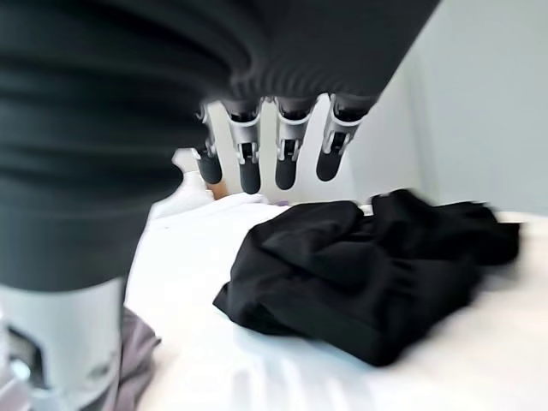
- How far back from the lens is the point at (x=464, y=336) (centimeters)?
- Roughly 24 centimeters.
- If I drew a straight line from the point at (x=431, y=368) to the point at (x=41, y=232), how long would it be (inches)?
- Roughly 11 inches.
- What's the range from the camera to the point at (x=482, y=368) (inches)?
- Roughly 8 inches.
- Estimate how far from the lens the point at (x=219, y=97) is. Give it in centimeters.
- Roughly 7 centimeters.
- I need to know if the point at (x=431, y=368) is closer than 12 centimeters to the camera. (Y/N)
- N.
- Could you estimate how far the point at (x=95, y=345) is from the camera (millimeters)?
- Roughly 81 millimeters.
